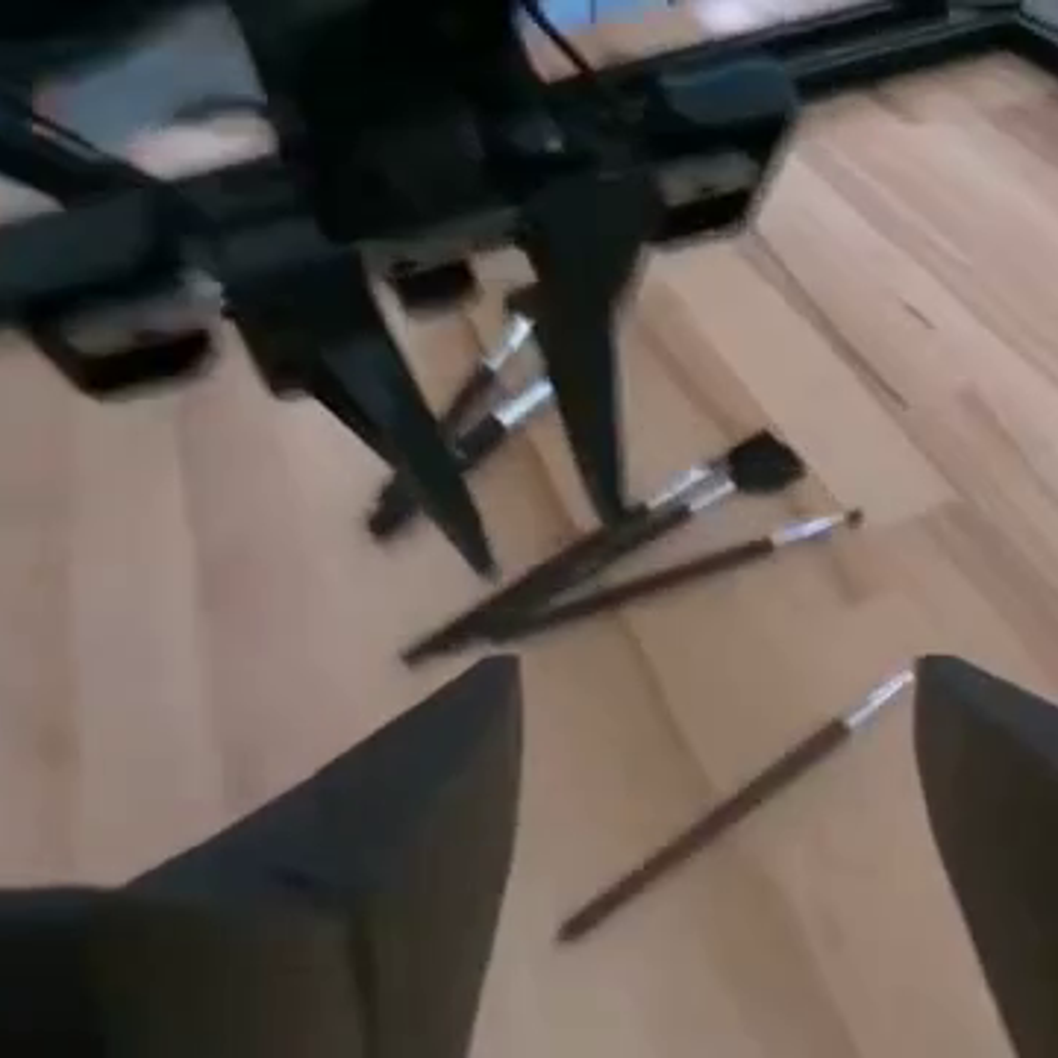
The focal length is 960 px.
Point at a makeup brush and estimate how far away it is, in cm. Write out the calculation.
Position in the image: (756, 468)
Opposite edges: (445, 623), (792, 450)
Span in the image = √((792 - 445)² + (623 - 450)²) = 388 px
Actual span ≈ 14.8 cm
Distance from the camera = focal length × actual span / span in the image = 960 × 14.8 / 388 = 36.6 cm
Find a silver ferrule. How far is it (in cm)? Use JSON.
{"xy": [889, 695], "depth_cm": 30.3}
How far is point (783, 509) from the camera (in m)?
0.357
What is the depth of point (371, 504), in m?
0.373
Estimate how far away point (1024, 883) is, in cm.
8.3
